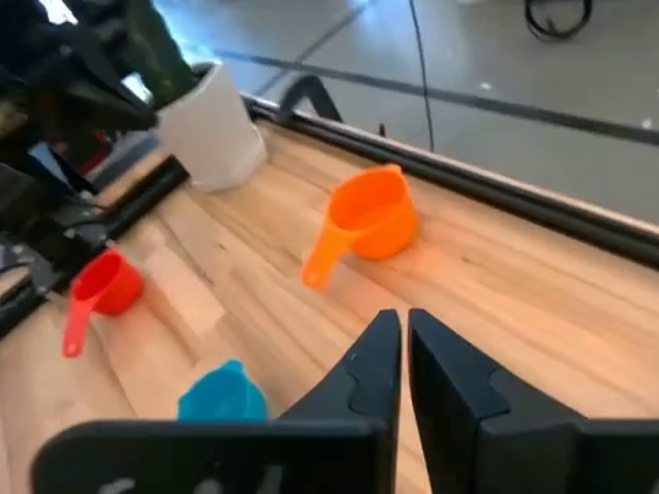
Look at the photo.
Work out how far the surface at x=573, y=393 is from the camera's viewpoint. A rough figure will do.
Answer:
30 cm
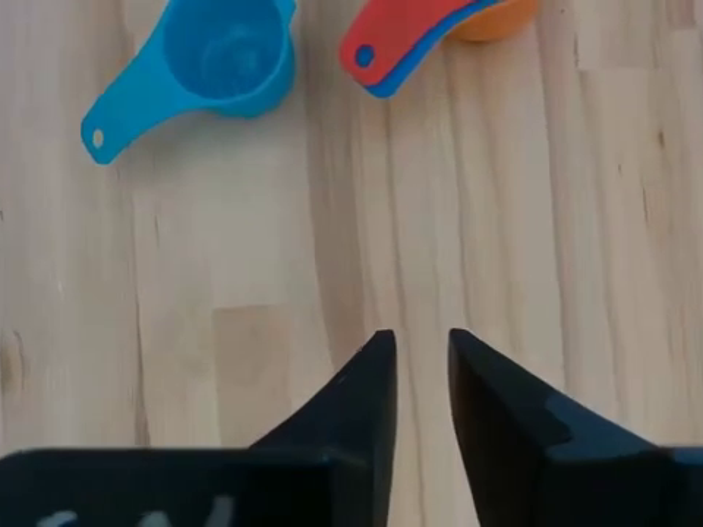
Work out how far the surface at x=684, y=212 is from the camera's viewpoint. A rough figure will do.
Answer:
27 cm
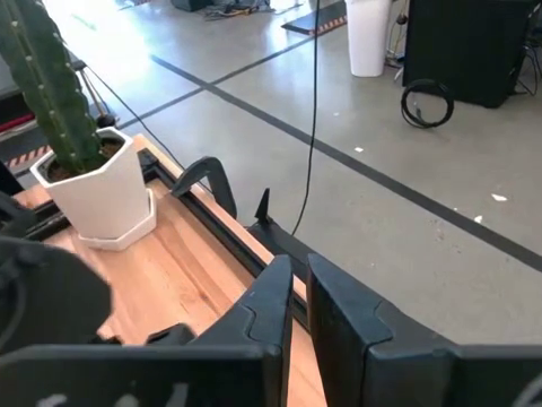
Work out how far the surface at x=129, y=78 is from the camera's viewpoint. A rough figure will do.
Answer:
343 cm
